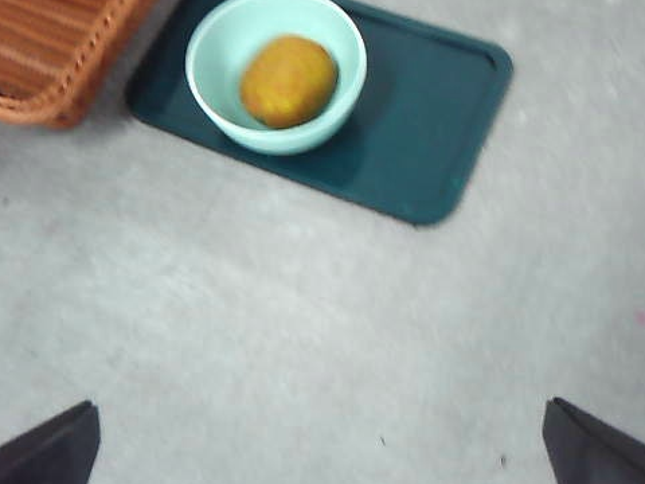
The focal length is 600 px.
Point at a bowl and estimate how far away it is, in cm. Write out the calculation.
Location: (217, 66)
Edges: (218, 6), (339, 128)
Size in pixels = sqrt((339 - 218)**2 + (128 - 6)**2) = 172 px
Physical size ~ 12.2 cm
Distance = focal length * physical size / size in pixels = 600 * 12.2 / 172 = 42.6 cm
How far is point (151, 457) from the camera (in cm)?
38.4
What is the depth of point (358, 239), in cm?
42.6
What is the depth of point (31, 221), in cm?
44.0
